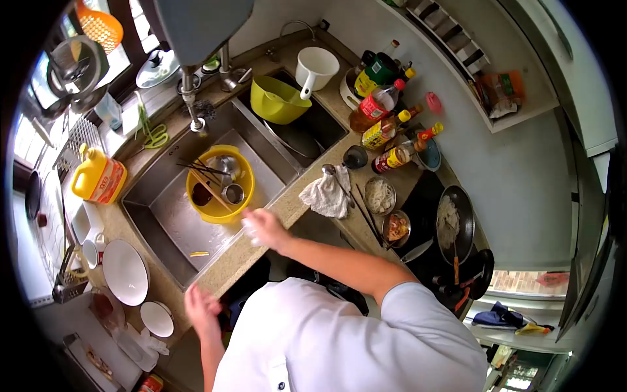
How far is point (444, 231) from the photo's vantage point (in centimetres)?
70.5

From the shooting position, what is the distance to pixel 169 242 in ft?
2.061

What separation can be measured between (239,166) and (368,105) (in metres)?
0.492

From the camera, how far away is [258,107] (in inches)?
23.85

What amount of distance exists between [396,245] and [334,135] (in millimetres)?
567

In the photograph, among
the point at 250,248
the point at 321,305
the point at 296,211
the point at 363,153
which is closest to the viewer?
the point at 321,305

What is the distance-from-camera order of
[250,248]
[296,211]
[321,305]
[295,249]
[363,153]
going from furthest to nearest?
[363,153]
[296,211]
[250,248]
[295,249]
[321,305]

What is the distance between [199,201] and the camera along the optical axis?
0.637 m

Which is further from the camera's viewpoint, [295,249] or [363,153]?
[363,153]

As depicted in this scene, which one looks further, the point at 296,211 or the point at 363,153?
the point at 363,153

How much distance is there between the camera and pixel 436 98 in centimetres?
61.0

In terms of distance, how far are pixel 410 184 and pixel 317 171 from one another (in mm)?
409

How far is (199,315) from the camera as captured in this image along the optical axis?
32.2 cm

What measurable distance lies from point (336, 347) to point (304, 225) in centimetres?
101.3

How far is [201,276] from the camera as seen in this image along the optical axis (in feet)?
1.598

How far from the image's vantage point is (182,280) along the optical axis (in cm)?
52.3

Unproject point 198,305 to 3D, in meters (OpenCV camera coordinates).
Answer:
(-0.265, 0.251, 0.337)

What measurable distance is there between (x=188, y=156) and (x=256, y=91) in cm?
35.8

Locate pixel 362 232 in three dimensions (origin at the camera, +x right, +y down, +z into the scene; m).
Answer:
(0.155, 0.135, 0.676)

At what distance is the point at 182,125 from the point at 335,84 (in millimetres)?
592

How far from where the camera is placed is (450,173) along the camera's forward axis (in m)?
0.837

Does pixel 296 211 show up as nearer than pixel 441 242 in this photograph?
Yes

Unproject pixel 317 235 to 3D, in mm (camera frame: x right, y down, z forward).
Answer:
(-2, 254, 1194)
